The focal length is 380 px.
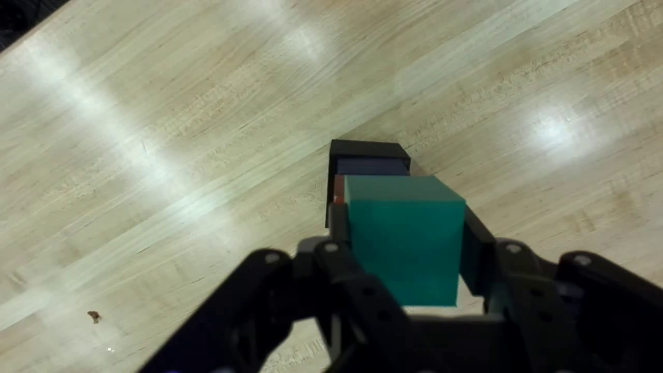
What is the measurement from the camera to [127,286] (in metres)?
0.434

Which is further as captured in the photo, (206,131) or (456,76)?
(206,131)

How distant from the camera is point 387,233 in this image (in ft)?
0.487

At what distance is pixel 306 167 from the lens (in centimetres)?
38.3

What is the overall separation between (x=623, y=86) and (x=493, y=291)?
13.16 inches

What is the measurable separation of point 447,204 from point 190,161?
12.17 inches

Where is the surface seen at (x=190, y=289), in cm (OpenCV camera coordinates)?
(-16.0, 11.6, 43.1)

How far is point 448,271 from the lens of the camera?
150 millimetres

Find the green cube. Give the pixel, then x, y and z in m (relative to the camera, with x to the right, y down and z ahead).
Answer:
[406,248], at (0.029, 0.024, 0.149)

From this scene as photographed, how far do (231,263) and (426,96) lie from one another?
0.269 metres

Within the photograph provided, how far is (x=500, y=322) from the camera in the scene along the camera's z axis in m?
0.094

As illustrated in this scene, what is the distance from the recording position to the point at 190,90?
36.8 cm

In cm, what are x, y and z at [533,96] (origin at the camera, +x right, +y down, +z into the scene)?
(18.7, -8.4, 35.2)

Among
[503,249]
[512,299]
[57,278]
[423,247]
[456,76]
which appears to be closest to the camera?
[512,299]

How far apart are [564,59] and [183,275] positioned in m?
0.441

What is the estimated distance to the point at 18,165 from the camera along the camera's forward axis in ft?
1.307

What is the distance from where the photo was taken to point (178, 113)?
0.375 meters

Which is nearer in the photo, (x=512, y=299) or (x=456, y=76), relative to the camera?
(x=512, y=299)
